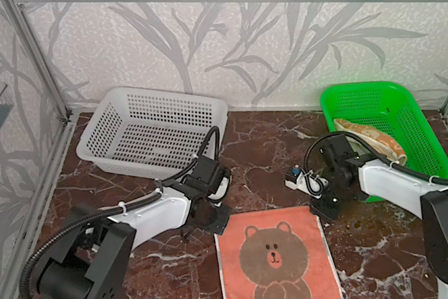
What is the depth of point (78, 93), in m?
1.232
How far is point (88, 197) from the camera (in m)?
1.048
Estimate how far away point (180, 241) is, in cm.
96.6
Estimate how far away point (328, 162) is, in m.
0.858
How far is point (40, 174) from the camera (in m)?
1.148
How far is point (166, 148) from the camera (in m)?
1.147
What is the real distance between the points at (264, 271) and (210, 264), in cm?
12.4
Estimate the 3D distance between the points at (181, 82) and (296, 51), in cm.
35.1
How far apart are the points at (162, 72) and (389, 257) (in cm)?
78.0
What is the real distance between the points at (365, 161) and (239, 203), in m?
0.389
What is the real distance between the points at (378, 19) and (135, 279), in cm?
88.1
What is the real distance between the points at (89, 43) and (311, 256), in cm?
80.1
